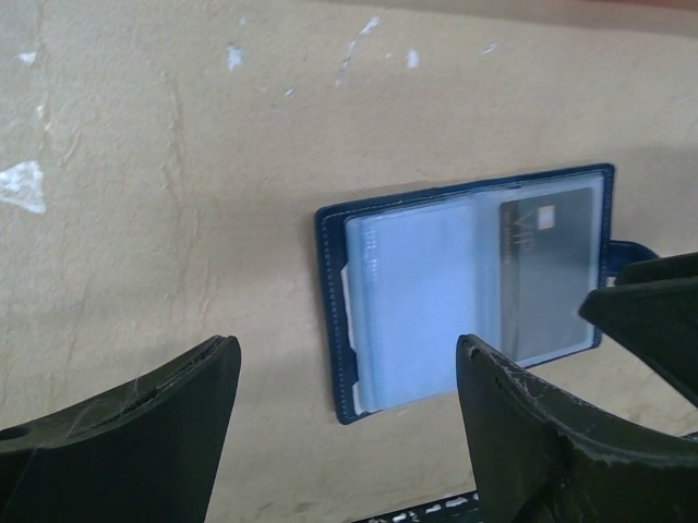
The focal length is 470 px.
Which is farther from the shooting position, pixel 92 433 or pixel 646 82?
pixel 646 82

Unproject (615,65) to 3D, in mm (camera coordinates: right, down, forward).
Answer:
(130, -96, 222)

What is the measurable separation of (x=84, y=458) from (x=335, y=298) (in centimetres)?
13.6

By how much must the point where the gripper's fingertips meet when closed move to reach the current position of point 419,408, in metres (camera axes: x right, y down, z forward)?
(0.038, 0.050, 0.093)

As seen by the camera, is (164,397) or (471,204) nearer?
(164,397)

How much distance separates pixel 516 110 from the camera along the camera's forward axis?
0.212 meters

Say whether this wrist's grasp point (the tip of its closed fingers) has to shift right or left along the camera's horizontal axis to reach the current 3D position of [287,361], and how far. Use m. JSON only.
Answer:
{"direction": "left", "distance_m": 0.026}

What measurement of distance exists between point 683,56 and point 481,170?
130 mm

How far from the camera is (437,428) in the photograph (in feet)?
0.816

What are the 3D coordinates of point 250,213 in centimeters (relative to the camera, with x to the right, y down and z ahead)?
(-3.9, -1.9, 18.8)

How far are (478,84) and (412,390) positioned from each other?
0.472ft

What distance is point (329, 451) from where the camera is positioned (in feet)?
0.757

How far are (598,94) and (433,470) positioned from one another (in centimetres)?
21.4

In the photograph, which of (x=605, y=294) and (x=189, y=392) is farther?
(x=605, y=294)

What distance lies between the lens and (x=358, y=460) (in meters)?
0.238

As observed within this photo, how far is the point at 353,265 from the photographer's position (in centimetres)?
19.9

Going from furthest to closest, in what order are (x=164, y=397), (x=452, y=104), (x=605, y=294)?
1. (x=452, y=104)
2. (x=605, y=294)
3. (x=164, y=397)

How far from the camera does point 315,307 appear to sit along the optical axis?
207 mm

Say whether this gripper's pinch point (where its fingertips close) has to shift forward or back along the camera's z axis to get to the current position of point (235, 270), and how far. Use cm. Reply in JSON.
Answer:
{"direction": "forward", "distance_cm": 4.4}

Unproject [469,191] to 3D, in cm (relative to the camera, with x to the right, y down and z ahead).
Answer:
(5.5, -3.2, 21.3)

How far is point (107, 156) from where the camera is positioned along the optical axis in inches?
6.59

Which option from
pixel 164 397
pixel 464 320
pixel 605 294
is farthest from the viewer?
pixel 464 320

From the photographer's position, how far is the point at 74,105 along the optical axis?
16.1 centimetres

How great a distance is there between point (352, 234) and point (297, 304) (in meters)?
0.039

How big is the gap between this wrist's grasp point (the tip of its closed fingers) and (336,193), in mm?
73

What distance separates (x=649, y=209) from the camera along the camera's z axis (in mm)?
254

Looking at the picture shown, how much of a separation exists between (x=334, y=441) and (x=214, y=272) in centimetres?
10.4
